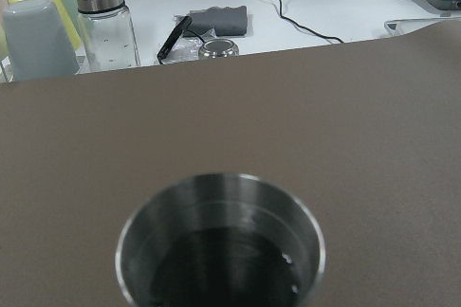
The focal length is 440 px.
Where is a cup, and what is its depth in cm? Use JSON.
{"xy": [222, 253], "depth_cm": 12.6}
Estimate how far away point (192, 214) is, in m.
0.122
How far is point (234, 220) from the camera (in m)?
0.123
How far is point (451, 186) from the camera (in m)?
0.272
